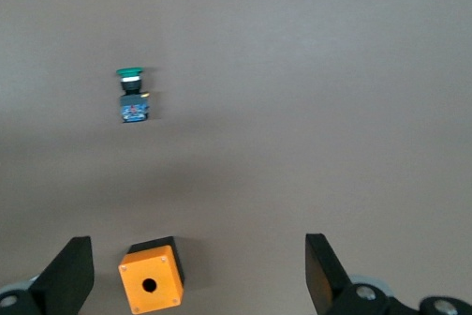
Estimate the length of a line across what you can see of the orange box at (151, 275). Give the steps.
Physical span ≈ 9.4 cm
Edge pixels: (143, 243), (160, 308)
Apparent span = √((160 - 143)² + (308 - 243)²) = 67 px
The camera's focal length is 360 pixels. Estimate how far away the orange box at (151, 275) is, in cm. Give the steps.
Depth = focal length · physical span / apparent span = 360 · 9.4 / 67 = 50.5 cm
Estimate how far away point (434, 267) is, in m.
0.561
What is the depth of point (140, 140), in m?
0.555
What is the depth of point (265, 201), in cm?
55.9
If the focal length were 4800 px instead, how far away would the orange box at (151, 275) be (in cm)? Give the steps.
Depth = focal length · physical span / apparent span = 4800 · 9.4 / 67 = 673.4 cm
